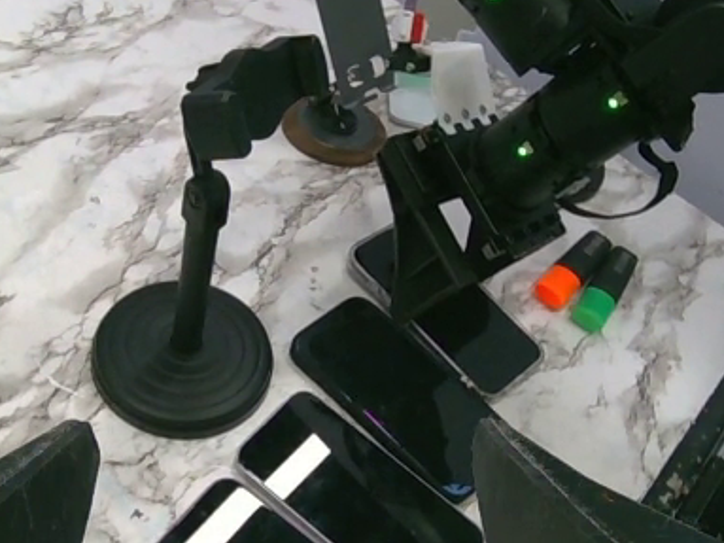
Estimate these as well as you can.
The z-distance from the camera to point 146,250 is 0.51 m.
The z-distance from the camera to point 367,447 is 0.45 m.
The z-distance from the camera to point 702,517 is 0.49 m.
The z-distance from the camera to point 484,74 is 0.50 m.
The z-distance from the camera to point 569,477 is 0.11 m.
The z-distance from the camera to point 316,159 is 0.63 m.
Along the camera's viewing axis, point 392,381 is 0.48 m out.
